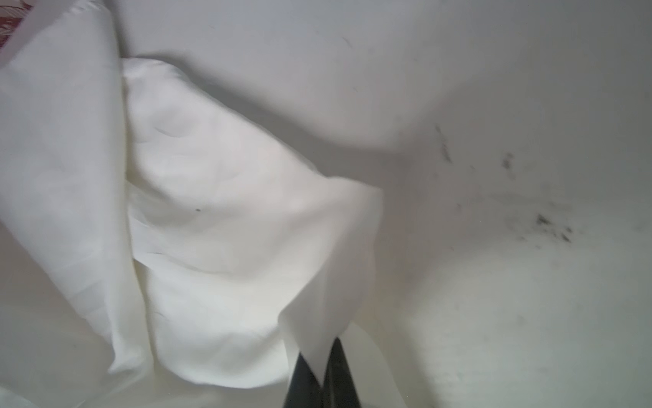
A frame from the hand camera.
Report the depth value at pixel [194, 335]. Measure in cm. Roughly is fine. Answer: 20 centimeters
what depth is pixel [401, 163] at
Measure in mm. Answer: 164 millimeters
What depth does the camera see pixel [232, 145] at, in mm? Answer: 196 millimeters
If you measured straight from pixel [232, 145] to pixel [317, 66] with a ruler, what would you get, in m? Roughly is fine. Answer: 0.08 meters
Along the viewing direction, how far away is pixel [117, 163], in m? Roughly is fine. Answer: 0.22 meters
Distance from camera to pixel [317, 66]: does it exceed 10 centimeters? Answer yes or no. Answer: Yes
